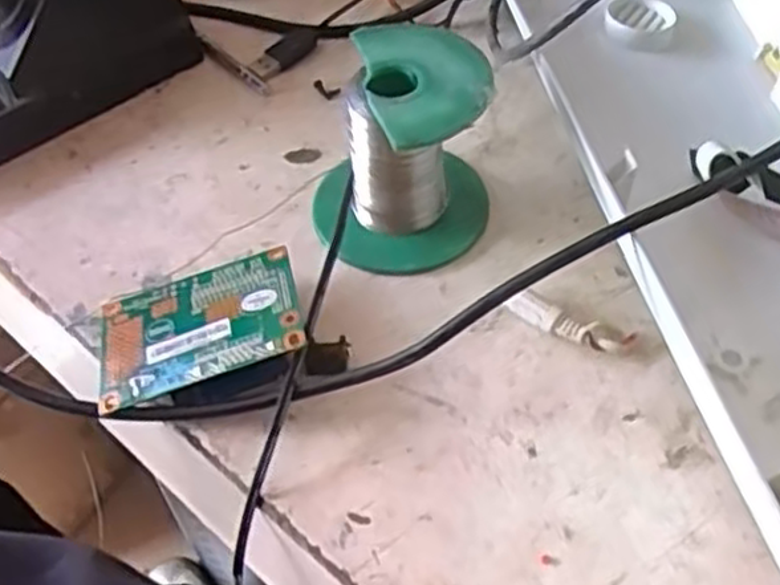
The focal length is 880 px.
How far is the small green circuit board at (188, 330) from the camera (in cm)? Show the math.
Edges: (100, 362), (298, 297)
Real size ~ 7.3 cm
Size in the image = sqrt((298 - 100)**2 + (362 - 297)**2) = 208 px
Depth = focal length * real size / size in the image = 880 * 7.3 / 208 = 30.9 cm
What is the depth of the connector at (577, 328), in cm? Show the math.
Edges: (509, 300), (626, 349)
Real size ~ 4.4 cm
Size in the image = sqrt((626 - 509)**2 + (349 - 300)**2) = 127 px
Depth = focal length * real size / size in the image = 880 * 4.4 / 127 = 30.5 cm
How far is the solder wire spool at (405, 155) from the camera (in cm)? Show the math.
Edges: (402, 23), (402, 275)
Real size ~ 9.4 cm
Size in the image = 275 - 23 = 252 px
Depth = focal length * real size / size in the image = 880 * 9.4 / 252 = 32.8 cm
